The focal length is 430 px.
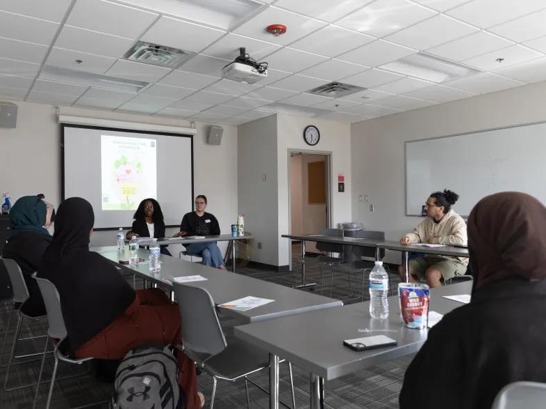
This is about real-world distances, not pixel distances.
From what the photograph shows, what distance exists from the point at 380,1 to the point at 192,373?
2.78 m

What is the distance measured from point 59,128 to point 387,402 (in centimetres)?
562

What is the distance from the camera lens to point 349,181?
7.65 metres

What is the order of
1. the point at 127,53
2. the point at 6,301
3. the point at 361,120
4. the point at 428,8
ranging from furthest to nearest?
1. the point at 361,120
2. the point at 6,301
3. the point at 127,53
4. the point at 428,8

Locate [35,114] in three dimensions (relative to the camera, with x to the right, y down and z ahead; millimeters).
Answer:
(-3274, -1238, 5872)

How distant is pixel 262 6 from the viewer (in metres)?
3.17

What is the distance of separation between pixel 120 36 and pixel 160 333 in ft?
8.92

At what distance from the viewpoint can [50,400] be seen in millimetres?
2272

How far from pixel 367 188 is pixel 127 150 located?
3.97 m

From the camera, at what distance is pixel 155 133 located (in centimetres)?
680

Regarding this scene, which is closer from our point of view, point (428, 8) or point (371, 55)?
point (428, 8)

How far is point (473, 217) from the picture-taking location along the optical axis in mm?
1032

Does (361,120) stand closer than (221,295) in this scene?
No

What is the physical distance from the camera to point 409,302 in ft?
4.78

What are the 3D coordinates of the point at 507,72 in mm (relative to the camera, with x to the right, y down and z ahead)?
(2614, -1478, 4764)

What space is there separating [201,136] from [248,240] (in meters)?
1.96

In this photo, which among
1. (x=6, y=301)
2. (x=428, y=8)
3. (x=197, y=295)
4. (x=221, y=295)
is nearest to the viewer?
(x=197, y=295)

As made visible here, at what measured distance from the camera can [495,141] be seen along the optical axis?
18.2ft

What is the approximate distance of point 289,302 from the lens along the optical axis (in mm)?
1850

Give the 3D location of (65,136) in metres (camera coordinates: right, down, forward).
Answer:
(-2.93, -0.96, 6.04)

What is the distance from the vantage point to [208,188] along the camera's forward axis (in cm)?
735

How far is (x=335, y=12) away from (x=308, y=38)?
52 cm

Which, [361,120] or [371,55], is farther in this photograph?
[361,120]
